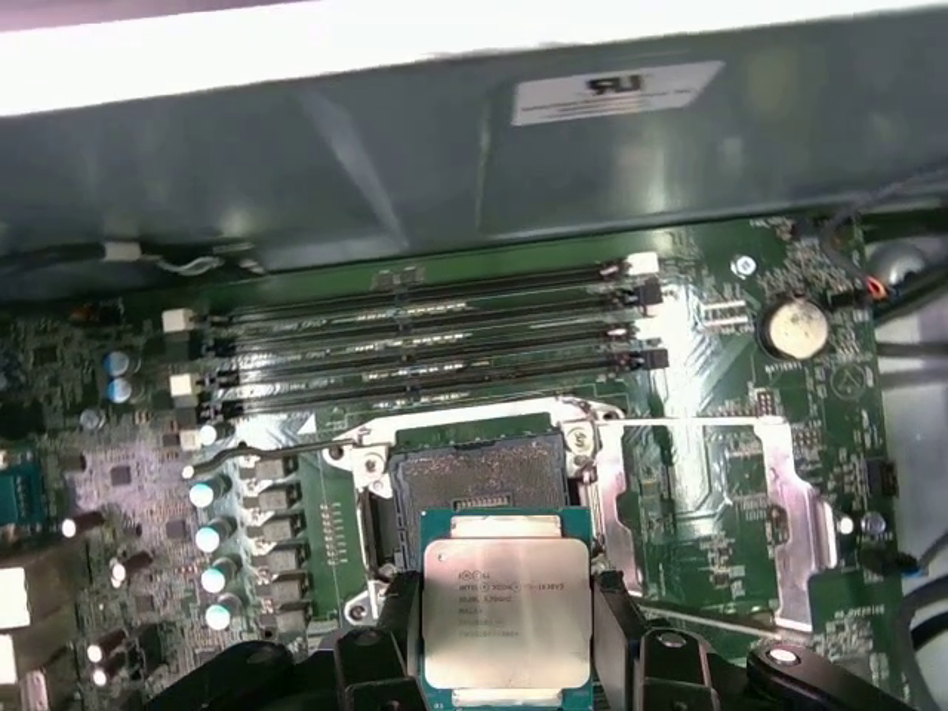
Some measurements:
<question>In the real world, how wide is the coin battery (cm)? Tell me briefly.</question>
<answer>Something like 2.3 cm.</answer>
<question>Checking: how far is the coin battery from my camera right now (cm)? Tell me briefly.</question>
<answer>I'd say 19.7 cm.</answer>
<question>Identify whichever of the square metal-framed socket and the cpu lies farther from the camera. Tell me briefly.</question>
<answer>the square metal-framed socket</answer>
